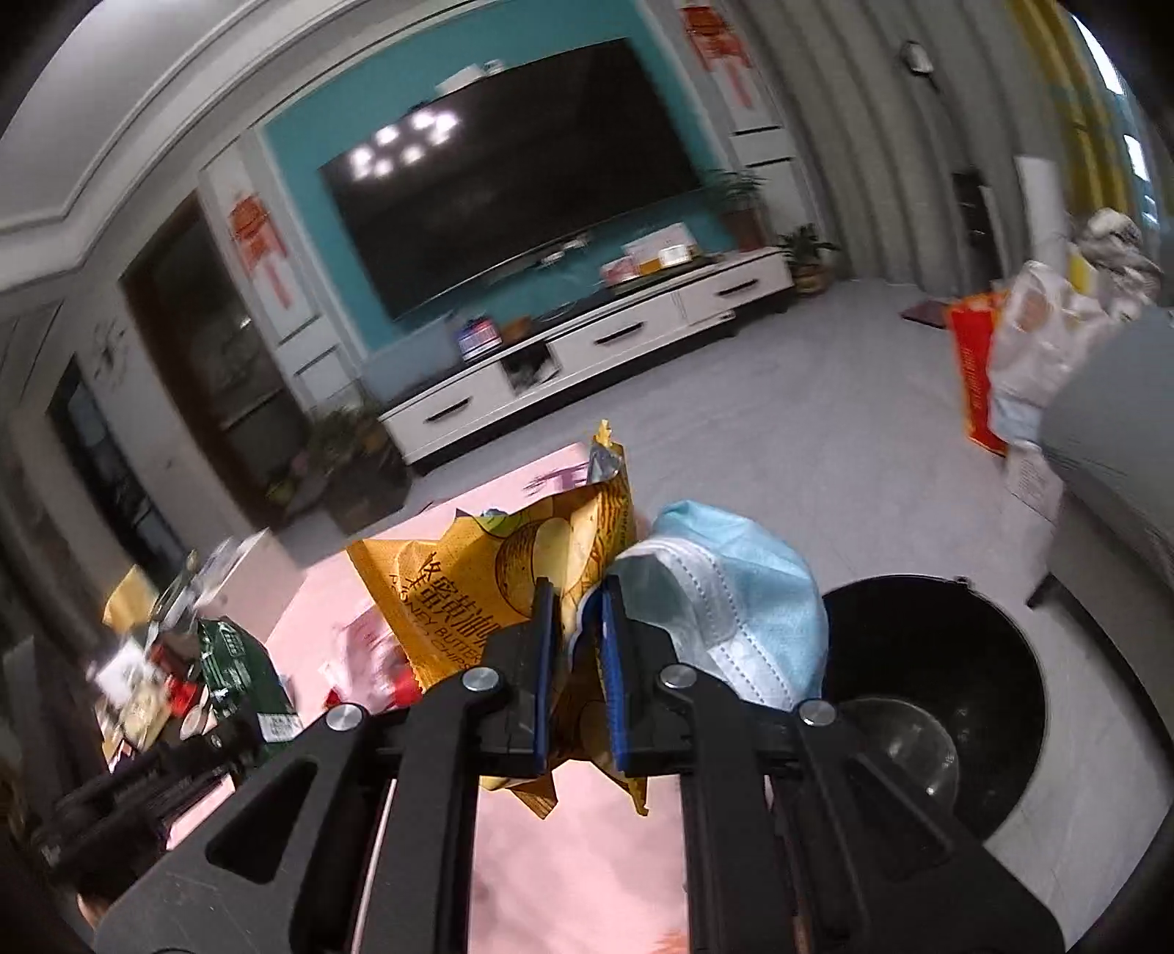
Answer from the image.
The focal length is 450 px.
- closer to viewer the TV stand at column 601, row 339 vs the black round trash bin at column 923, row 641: black round trash bin
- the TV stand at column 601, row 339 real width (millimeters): 281
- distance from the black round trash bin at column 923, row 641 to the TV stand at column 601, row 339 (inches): 72.5
